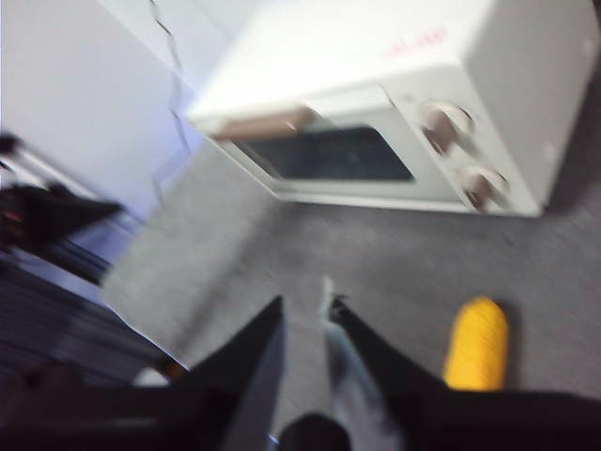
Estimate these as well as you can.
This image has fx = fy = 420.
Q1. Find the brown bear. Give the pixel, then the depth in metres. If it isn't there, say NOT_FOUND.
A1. NOT_FOUND

Q2. Does this frame include the oven? True or false?
A2. True

Q3. Where in the image do you see the corn, and how far from the camera (in metres)? If it isn't there, say NOT_FOUND.
A3. x=477, y=342, 0.32 m

